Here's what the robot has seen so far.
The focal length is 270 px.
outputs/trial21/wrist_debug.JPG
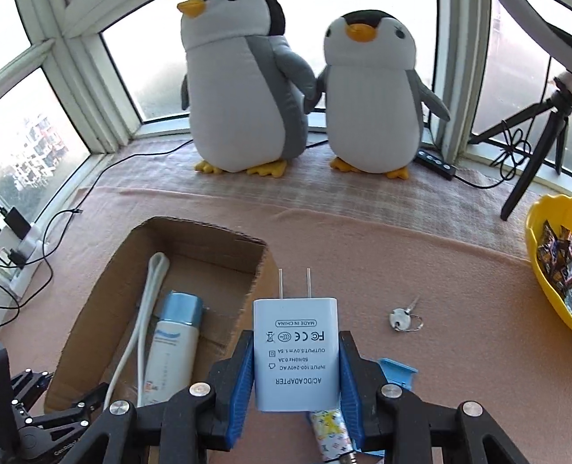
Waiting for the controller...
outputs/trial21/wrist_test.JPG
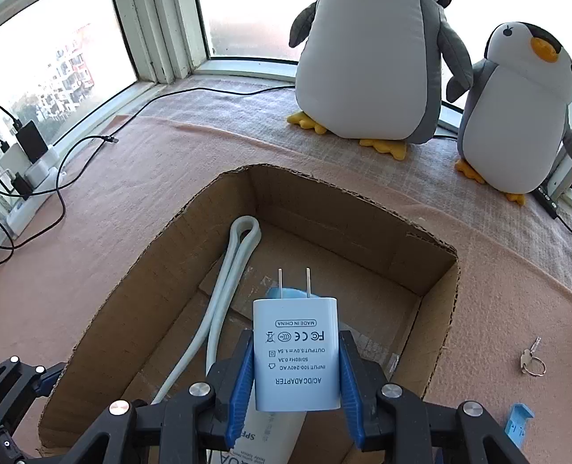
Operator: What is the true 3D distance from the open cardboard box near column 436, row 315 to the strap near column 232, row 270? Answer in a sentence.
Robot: A string stretched from the open cardboard box near column 436, row 315 to the strap near column 232, row 270 would measure 5 inches.
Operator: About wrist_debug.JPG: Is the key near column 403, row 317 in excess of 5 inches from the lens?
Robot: Yes.
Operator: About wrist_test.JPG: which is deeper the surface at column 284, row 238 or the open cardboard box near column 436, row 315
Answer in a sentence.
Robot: Seen from the camera, of the surface at column 284, row 238 and the open cardboard box near column 436, row 315 the further one is the surface at column 284, row 238.
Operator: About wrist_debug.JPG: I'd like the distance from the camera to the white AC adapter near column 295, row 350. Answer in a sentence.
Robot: Seen from the camera, the white AC adapter near column 295, row 350 lies at a depth of 4 inches.
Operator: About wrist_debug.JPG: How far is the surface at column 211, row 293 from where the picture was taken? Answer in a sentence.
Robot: Relative to the camera, the surface at column 211, row 293 sits at a depth of 11 inches.
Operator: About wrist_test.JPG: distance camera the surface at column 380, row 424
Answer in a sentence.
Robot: The surface at column 380, row 424 lies at roughly 2 inches from the camera.
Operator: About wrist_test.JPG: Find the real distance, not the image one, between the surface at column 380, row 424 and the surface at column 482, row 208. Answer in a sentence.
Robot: The straight-line distance between the surface at column 380, row 424 and the surface at column 482, row 208 is 11 inches.
